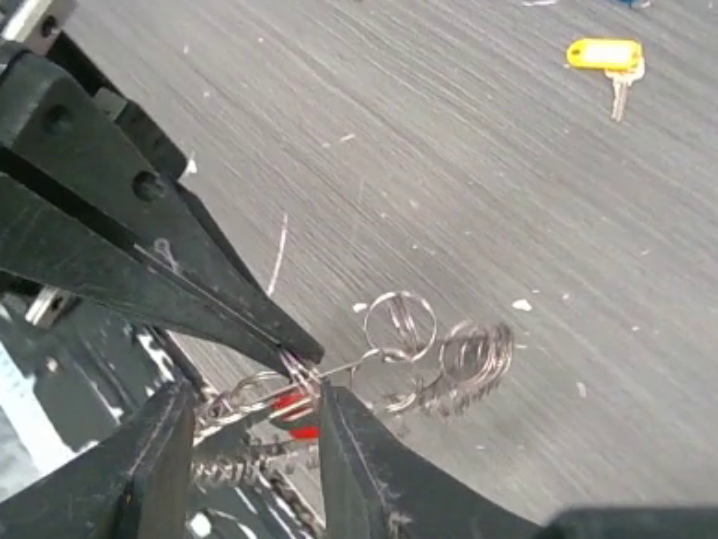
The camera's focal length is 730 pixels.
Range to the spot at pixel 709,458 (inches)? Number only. 16.9
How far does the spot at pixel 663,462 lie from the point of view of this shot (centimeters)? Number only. 43.3
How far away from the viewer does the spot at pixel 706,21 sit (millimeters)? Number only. 539
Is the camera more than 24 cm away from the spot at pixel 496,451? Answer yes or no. yes
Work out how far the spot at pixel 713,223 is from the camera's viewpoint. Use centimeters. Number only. 48.2
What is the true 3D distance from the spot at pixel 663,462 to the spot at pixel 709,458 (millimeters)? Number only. 24
